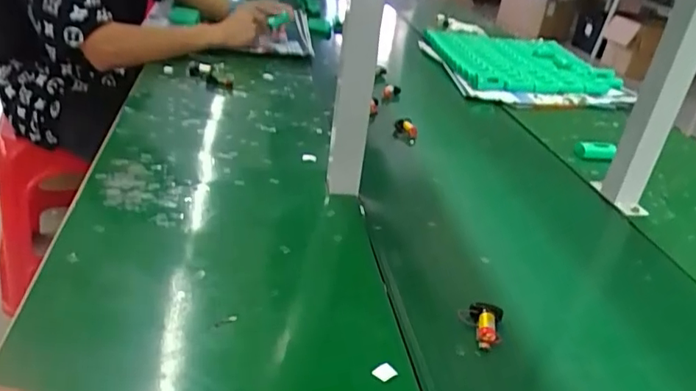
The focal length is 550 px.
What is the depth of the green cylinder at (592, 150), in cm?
98.8
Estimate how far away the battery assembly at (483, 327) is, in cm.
55.2
